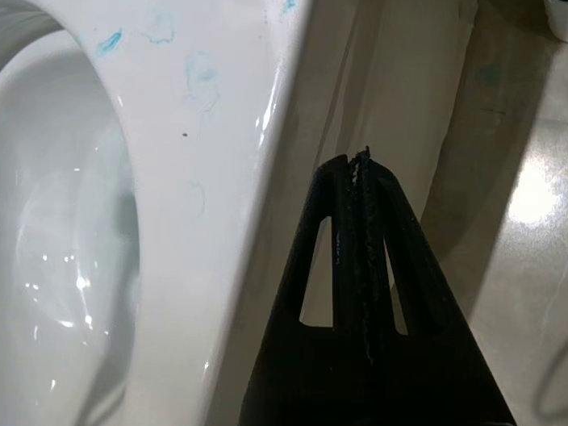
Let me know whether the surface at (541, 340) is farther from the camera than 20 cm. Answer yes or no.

Yes.

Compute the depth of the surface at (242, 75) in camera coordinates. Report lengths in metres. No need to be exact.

~0.20 m.

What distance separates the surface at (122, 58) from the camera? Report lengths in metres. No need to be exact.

~0.23 m.

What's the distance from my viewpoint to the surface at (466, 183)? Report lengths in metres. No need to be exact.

~0.56 m.

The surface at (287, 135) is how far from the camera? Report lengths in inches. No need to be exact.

~8 in.

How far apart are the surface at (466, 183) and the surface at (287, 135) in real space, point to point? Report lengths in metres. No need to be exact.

~0.42 m.

